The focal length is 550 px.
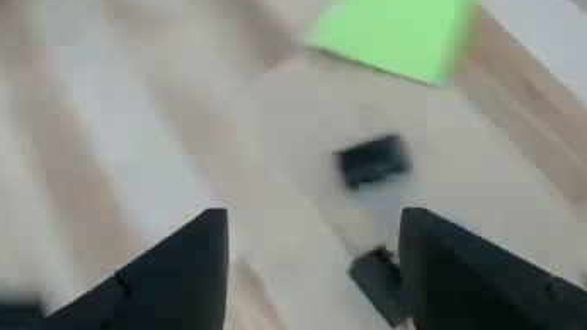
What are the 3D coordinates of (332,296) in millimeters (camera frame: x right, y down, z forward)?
(18, 61, 262)

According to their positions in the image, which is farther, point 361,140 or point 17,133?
point 17,133

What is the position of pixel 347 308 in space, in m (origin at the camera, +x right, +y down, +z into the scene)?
(0.025, 0.066, 0.259)

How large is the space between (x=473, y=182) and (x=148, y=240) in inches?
6.55

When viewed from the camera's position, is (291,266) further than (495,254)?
Yes

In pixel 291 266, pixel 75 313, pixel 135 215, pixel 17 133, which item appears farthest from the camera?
pixel 17 133

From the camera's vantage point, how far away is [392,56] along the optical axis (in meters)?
0.295

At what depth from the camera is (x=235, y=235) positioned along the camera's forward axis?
281 millimetres

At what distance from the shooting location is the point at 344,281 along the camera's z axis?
263 millimetres

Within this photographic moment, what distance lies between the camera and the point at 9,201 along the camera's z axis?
31.4 centimetres

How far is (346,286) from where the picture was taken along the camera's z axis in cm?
26.2

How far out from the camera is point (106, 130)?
12.50 inches

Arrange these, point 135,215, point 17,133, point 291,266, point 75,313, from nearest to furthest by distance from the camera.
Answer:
point 75,313, point 291,266, point 135,215, point 17,133

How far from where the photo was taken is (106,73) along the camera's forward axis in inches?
13.05

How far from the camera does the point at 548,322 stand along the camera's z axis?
64mm

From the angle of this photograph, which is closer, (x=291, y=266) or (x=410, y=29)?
(x=291, y=266)

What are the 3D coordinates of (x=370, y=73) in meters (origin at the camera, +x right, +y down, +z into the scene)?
(0.041, -0.049, 0.297)

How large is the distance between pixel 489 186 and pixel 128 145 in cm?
19.4

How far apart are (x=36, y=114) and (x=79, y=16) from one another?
72mm

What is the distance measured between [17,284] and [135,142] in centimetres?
10.0

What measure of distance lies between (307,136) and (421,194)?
6.5cm

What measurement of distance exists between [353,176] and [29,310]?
183 mm

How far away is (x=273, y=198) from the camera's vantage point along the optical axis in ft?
0.932
